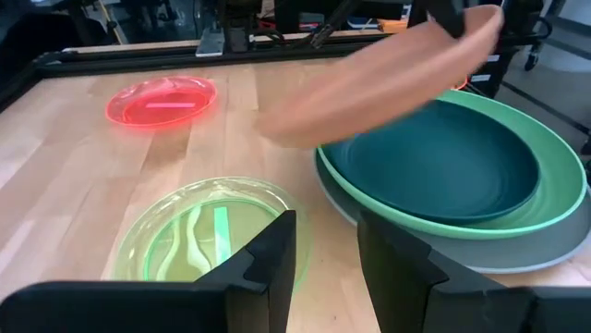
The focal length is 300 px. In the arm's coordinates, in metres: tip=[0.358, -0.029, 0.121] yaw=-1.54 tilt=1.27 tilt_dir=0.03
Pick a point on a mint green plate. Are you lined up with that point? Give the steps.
Mint green plate: at (554, 185)
Spot straight below the gripper: below the picture
Offset right in the picture ≈ 0.224 m
Offset up in the picture ≈ 0.132 m
Picture right, in the arm's axes = (cos(yaw), sin(yaw)) = (cos(-1.54), sin(-1.54)) = (0.031, -1.000)
Picture up, in the arm's axes = (-sin(yaw), cos(yaw)) = (1.000, 0.031)
Move = offset right × picture right + offset up × picture up = 0.224 × (0.031, -1.000) + 0.132 × (1.000, 0.031) = (0.139, -0.220) m
New position = tip + move = (0.358, -0.029) + (0.139, -0.220) = (0.497, -0.249) m
Distance to move = √(0.139² + (-0.220)²) = 0.260 m
Lined up (within 0.02 m)? 0.260 ≥ 0.02, so no
